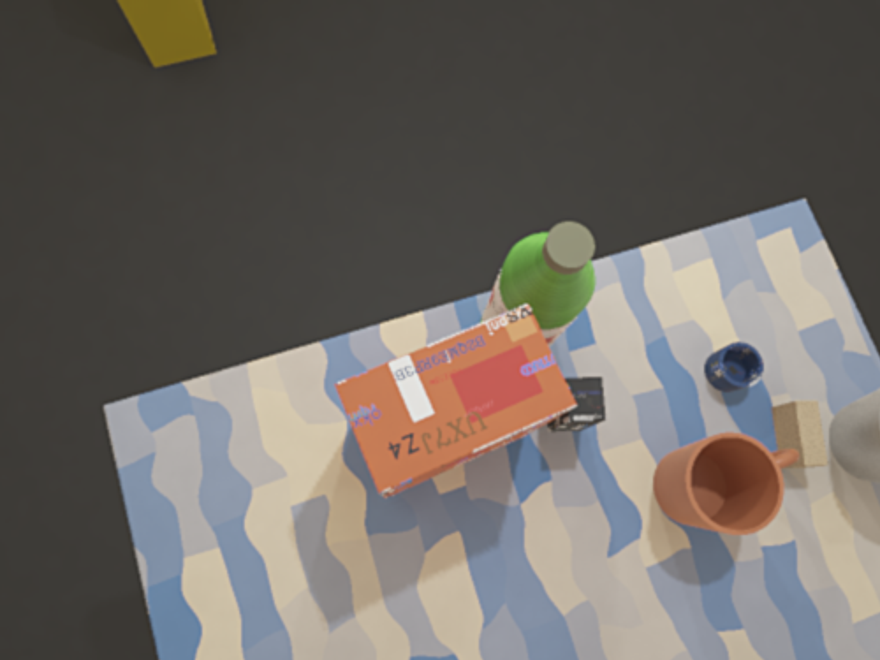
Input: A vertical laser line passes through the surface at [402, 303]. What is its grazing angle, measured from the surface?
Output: roughly 90°
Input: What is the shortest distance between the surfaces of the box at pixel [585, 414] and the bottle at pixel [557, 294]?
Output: roughly 3.1 centimeters
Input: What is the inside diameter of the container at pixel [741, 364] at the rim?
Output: roughly 3.3 centimeters
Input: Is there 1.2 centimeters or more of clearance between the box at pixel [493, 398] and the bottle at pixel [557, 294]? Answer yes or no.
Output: no
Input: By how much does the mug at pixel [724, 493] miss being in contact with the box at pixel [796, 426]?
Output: roughly 1.4 centimeters
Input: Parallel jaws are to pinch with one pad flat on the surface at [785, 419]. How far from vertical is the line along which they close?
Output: roughly 90°
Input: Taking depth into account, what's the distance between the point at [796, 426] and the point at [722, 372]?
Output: roughly 7.4 centimeters
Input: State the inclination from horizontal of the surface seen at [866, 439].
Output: roughly 81°
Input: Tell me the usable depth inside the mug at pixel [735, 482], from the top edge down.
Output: roughly 7.8 centimeters
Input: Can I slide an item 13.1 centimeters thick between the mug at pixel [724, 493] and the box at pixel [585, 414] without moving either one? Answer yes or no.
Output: no
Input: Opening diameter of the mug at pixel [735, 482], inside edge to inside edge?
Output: roughly 6.9 centimeters
